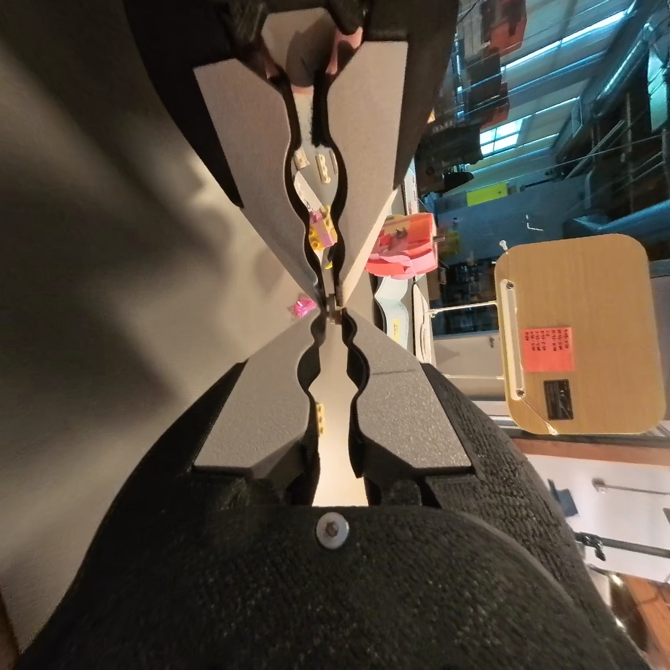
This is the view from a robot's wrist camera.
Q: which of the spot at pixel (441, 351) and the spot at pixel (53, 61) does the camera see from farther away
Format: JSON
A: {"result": "spot at pixel (441, 351)"}
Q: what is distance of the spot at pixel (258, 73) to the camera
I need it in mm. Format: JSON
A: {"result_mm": 87}
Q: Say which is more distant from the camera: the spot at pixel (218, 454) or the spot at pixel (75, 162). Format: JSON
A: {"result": "spot at pixel (75, 162)"}
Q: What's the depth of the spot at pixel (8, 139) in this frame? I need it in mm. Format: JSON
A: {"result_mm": 82}
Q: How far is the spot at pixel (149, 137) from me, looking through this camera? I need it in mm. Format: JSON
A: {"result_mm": 119}
